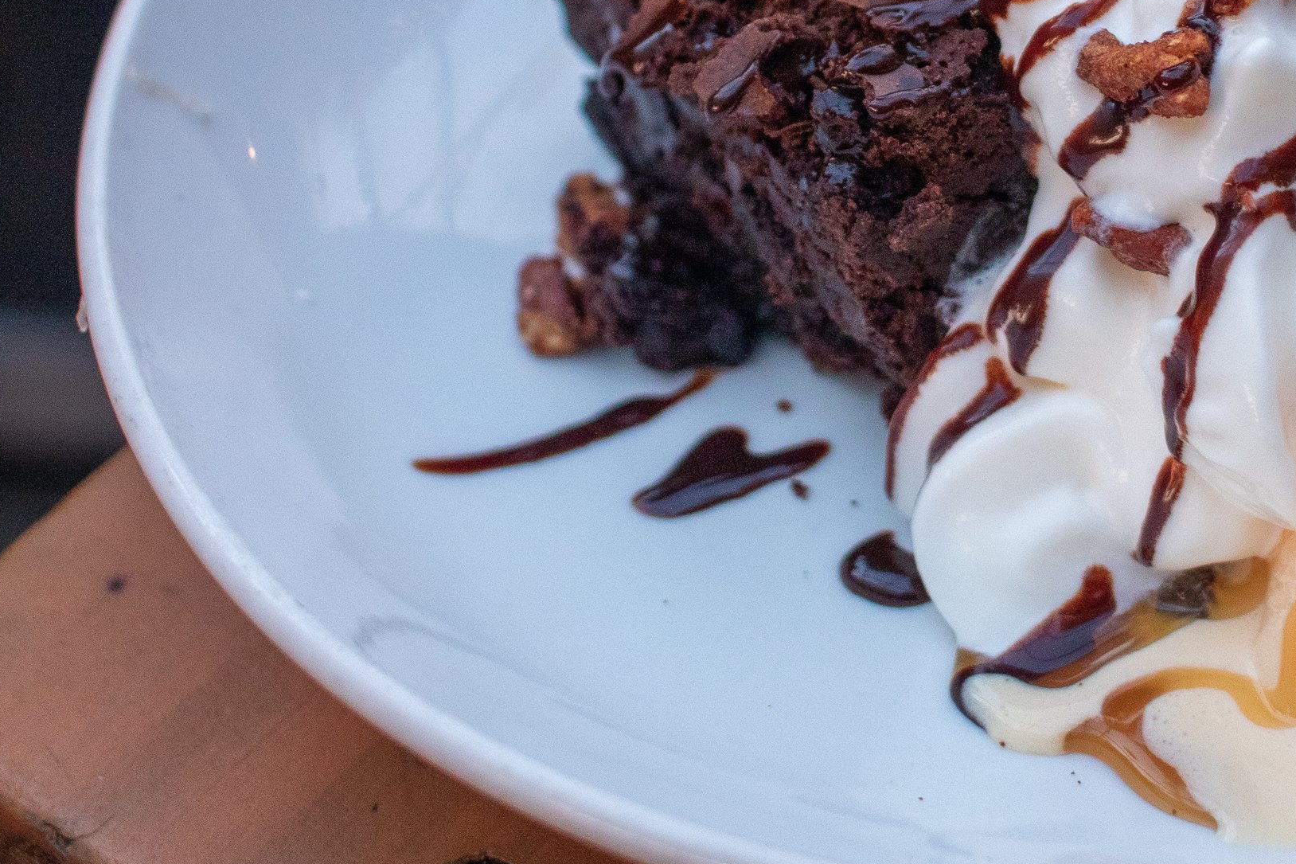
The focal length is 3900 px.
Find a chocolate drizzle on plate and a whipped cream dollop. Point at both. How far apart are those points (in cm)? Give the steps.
Chocolate drizzle on plate: at (566, 432), depth: about 46.8 cm
Whipped cream dollop: at (1208, 248), depth: about 44.0 cm
Offset across the image: about 7.9 cm
Depth offset = 46.8 - 44.0 = 2.8 cm
Total distance = sqrt(offset across the image^2 + depth offset^2) = sqrt(7.9^2 + 2.8^2) = 8.4 cm
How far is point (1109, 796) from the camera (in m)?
0.41
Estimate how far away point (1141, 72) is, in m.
0.44
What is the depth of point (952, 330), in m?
0.47
